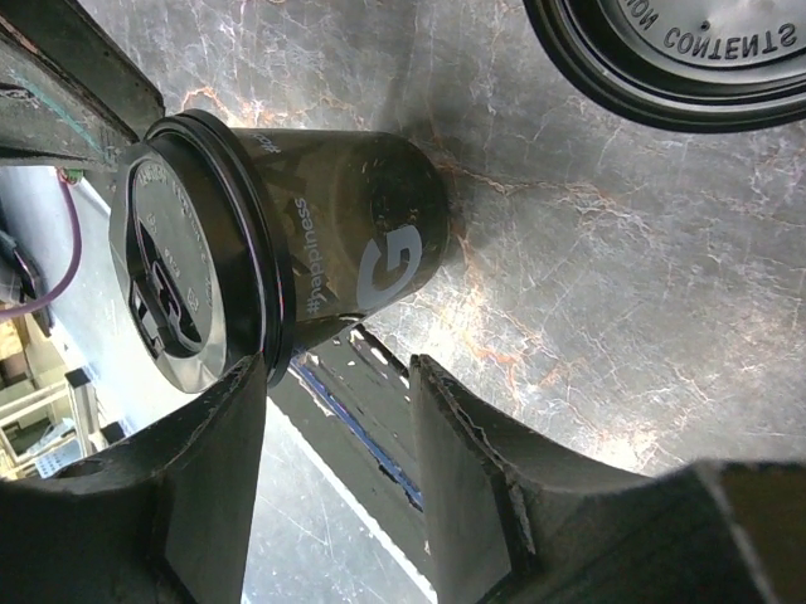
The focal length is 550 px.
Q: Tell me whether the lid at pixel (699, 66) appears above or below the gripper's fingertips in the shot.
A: In the shot, the lid at pixel (699, 66) is above the gripper's fingertips.
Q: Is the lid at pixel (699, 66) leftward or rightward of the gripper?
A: Easy: right.
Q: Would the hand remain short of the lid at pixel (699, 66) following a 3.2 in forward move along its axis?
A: No
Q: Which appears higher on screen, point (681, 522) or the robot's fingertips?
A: The robot's fingertips are higher in the image.
